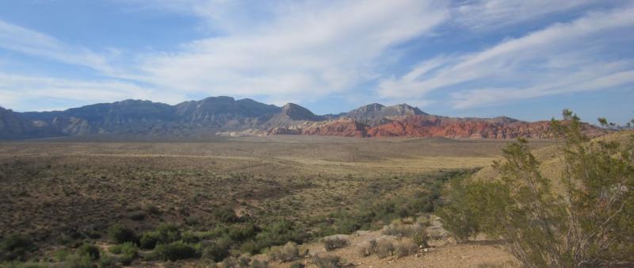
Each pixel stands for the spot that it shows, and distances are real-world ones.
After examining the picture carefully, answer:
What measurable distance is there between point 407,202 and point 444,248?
13.5 meters

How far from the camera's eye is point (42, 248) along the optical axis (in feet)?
53.1

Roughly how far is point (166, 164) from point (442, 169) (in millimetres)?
38877

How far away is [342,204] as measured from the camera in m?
27.7

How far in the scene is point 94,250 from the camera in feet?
48.5

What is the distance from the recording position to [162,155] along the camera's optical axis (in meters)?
63.3

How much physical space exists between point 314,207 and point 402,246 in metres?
15.6

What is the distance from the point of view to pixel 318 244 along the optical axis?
1557cm

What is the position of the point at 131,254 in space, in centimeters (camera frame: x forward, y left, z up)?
(1455, 742, -481)

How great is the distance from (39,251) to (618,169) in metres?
20.1

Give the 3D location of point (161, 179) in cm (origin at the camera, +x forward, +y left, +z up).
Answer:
(3541, 1519, -444)

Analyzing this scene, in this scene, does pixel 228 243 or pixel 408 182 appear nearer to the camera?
pixel 228 243

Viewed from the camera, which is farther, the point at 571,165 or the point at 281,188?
the point at 281,188

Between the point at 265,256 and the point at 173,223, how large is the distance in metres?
9.69

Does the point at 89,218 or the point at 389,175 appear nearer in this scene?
the point at 89,218

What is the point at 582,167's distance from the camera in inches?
254

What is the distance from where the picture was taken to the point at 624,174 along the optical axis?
604 centimetres

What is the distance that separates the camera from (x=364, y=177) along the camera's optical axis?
43625 millimetres

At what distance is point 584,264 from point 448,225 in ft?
17.9

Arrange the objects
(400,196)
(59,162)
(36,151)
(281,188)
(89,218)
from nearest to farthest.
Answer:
(89,218), (400,196), (281,188), (59,162), (36,151)

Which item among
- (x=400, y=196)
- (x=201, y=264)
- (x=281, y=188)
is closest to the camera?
(x=201, y=264)

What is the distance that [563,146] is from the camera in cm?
704

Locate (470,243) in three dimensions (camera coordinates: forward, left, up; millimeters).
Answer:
(11719, -4951, -3543)
